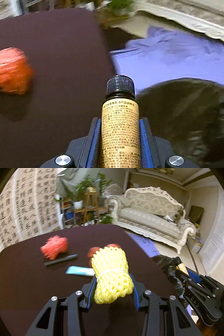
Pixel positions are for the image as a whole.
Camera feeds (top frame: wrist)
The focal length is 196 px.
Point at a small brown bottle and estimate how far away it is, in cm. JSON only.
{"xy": [120, 141], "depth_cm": 9.9}
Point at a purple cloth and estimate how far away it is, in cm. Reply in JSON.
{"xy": [171, 58], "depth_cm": 129.1}
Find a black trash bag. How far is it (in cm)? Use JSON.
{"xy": [212, 131], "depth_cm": 33.5}
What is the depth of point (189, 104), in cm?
34.5
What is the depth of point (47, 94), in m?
0.207
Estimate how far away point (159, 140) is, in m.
0.096
